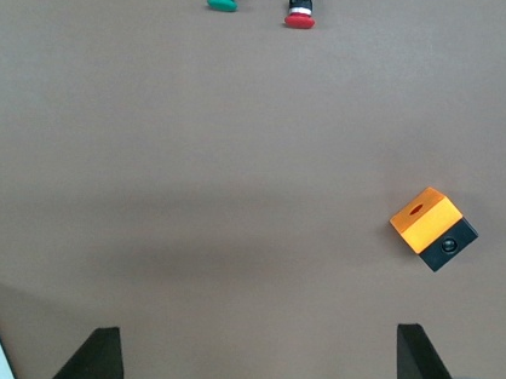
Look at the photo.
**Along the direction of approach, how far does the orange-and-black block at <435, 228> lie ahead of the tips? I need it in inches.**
The approach-axis offset between the TCP and the orange-and-black block at <435, 228> is 15.6 inches.

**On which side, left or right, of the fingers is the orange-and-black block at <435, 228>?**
Compared with the jaws, the orange-and-black block at <435, 228> is off to the right.

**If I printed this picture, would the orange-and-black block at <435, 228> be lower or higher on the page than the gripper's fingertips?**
In the picture, the orange-and-black block at <435, 228> appears higher than the gripper's fingertips.

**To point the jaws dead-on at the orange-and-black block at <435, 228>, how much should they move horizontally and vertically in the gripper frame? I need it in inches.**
Aligning the claw with the orange-and-black block at <435, 228> in the end effector's frame takes 7.5 inches to the right and 2.6 inches down.

